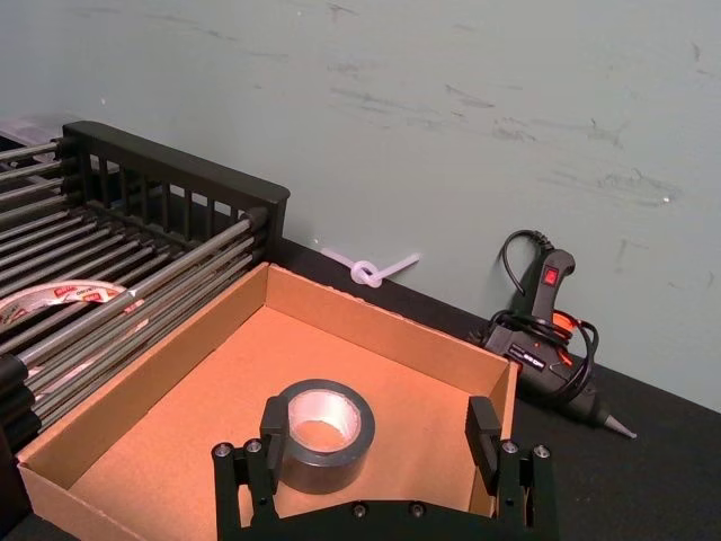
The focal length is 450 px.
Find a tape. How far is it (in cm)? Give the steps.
Position in the image: (331, 419)
Edge pixels: (327, 380), (327, 493)
Size in pixels = 493 - 380 = 113 px
Actual size ≈ 6.2 cm
Distance from the camera = focal length × actual size / size in pixels = 450 × 6.2 / 113 = 24.7 cm
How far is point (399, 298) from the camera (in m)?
0.414
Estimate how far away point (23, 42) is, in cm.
51.4
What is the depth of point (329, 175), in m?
0.415
